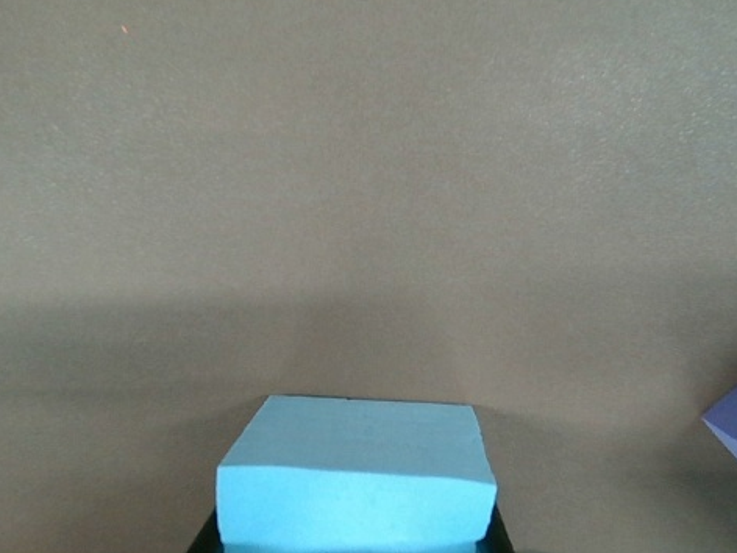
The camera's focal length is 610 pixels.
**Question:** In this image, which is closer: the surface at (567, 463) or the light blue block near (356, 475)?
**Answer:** The light blue block near (356, 475) sits closer.

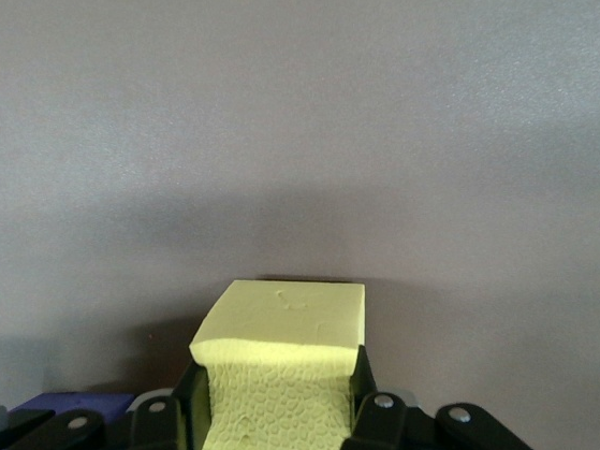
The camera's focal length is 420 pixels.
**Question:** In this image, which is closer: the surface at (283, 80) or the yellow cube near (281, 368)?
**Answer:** The yellow cube near (281, 368) sits closer.

